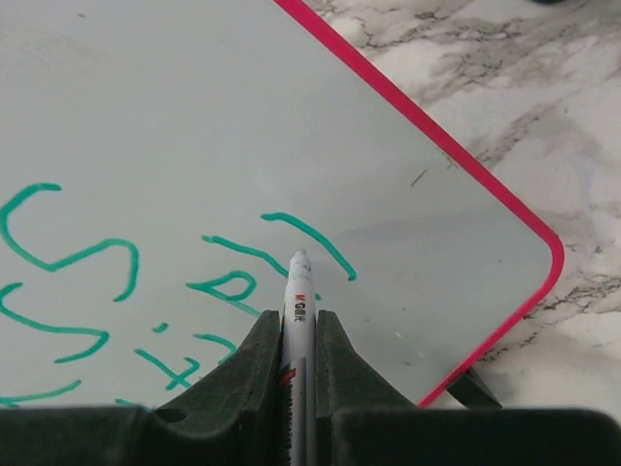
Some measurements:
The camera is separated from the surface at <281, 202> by 0.191 m.
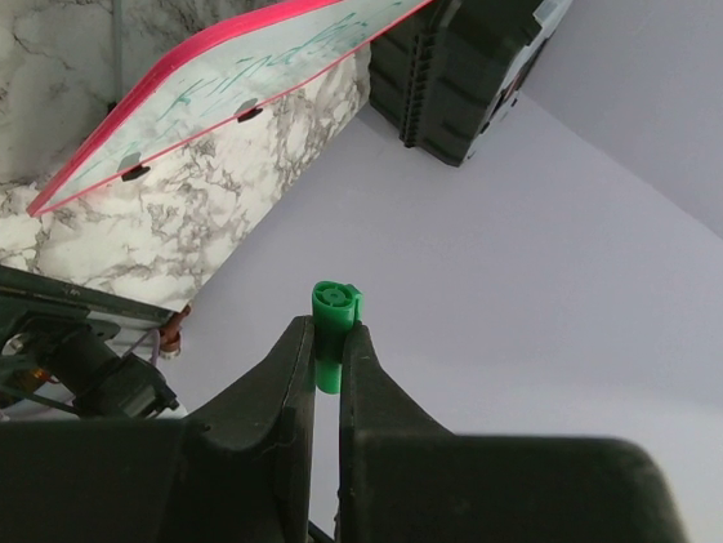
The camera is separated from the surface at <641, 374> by 0.878 m.
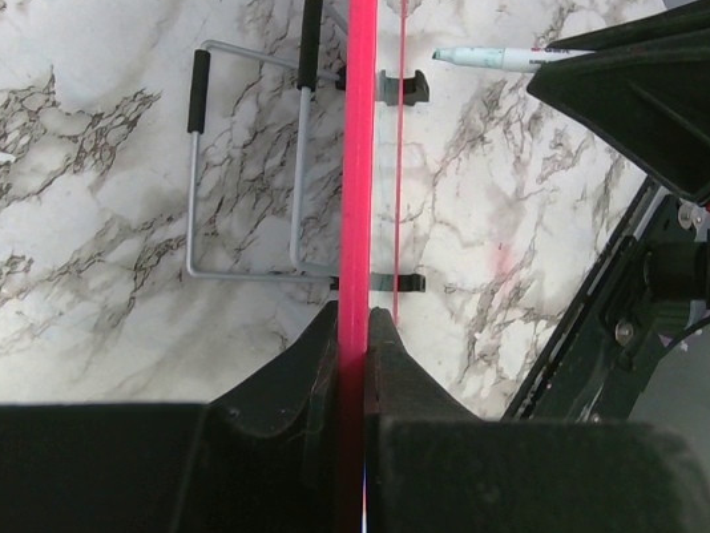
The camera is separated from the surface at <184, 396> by 0.331 m.
